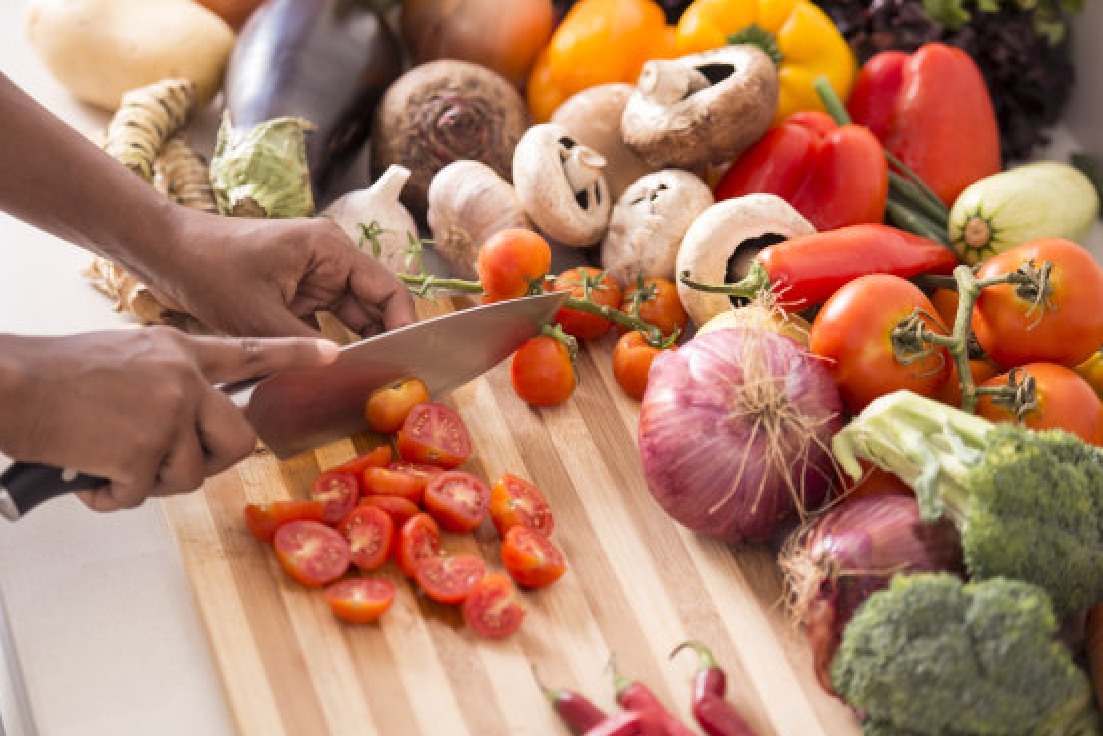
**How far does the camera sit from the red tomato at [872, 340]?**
84.5 centimetres

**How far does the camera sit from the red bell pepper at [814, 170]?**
98.6 centimetres

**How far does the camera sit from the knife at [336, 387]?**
86.0 centimetres

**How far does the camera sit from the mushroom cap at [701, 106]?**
94.7 centimetres

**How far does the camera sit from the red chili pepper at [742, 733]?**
78.2 centimetres

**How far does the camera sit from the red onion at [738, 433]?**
82.4 centimetres

